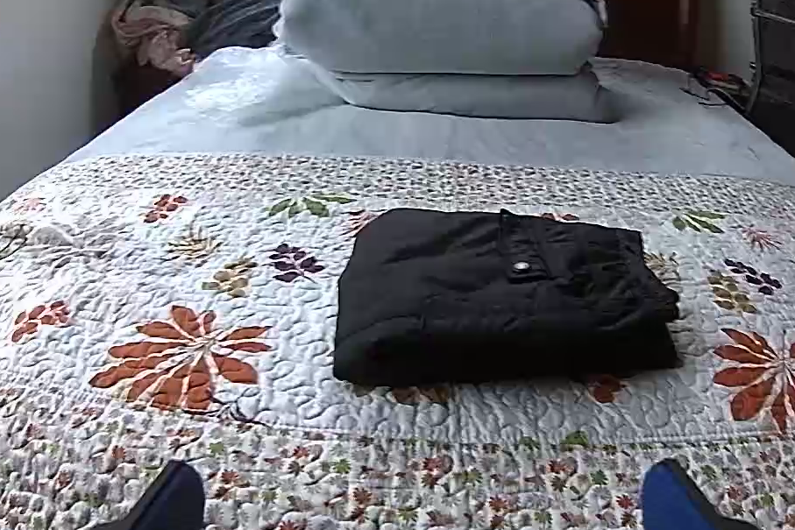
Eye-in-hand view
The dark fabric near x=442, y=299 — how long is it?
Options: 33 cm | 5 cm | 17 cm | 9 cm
33 cm
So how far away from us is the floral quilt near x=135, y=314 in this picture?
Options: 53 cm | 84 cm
53 cm
